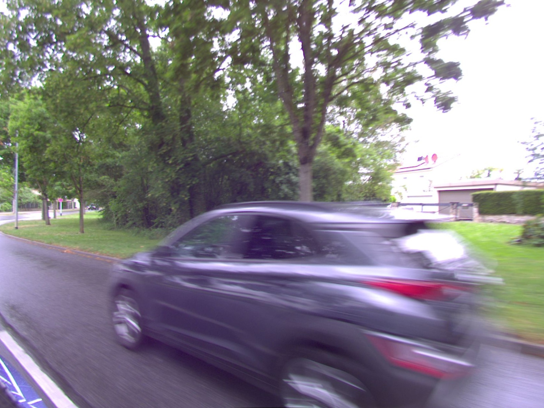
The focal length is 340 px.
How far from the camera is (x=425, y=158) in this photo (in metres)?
46.2

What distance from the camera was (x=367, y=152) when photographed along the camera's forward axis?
47.3 feet

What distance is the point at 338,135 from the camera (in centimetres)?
1152

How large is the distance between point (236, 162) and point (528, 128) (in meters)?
12.0

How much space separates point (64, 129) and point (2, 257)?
4.90 metres

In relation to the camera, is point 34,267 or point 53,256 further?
point 53,256

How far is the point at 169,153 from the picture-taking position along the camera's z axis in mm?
13056

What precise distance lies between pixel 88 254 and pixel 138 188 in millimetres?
13790

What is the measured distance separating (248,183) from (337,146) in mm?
4911

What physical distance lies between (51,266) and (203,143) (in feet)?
30.8

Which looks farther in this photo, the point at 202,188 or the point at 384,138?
the point at 384,138

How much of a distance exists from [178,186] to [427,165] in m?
39.2

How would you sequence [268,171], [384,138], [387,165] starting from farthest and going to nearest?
[384,138] > [268,171] > [387,165]

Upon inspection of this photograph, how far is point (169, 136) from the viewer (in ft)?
42.8

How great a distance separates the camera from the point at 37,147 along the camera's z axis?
1838 centimetres

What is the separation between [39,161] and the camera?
776 inches

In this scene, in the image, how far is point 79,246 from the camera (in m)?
12.6

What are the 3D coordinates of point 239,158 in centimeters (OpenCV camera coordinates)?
(-171, -236, 1809)

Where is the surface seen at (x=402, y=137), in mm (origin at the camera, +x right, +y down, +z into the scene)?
(7981, -3965, 20684)

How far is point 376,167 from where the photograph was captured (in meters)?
15.3

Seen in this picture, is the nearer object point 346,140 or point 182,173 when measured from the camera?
point 346,140

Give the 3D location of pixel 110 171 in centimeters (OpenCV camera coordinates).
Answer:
(-1308, -255, 2761)

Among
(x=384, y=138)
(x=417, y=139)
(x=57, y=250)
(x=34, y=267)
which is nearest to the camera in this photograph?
(x=34, y=267)
